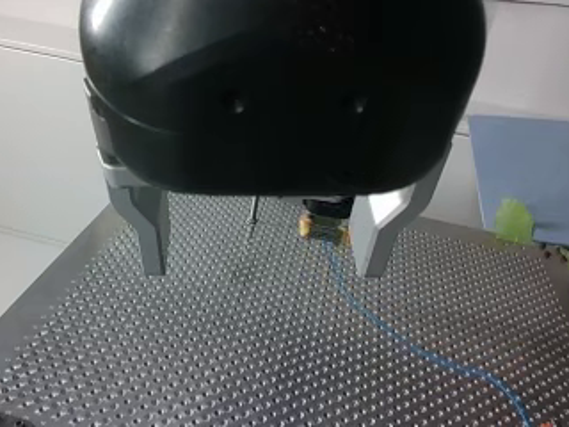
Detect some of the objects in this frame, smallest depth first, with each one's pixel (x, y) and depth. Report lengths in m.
1. blue cable: [431, 356]; 0.725 m
2. black and gold connector: [322, 219]; 0.732 m
3. green leaf: [514, 223]; 1.043 m

